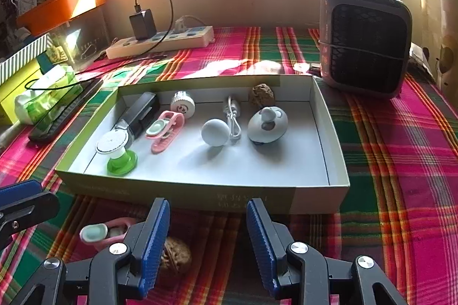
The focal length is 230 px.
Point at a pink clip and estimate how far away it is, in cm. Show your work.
Location: (162, 139)
Edges: (151, 145), (179, 112)
Size in pixels = sqrt((179 - 151)^2 + (145 - 112)^2) = 43 px
Physical size: about 4.5 cm
Depth = focal length * physical size / size in pixels = 230 * 4.5 / 43 = 24.1 cm
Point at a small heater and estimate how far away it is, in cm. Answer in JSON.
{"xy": [366, 26], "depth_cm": 17.8}
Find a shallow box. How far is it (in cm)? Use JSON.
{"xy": [297, 175], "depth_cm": 17.8}
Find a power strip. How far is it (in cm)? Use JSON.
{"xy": [198, 36], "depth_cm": 41.1}
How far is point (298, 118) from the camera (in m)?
0.225
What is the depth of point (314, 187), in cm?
12.8
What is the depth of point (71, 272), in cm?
6.4
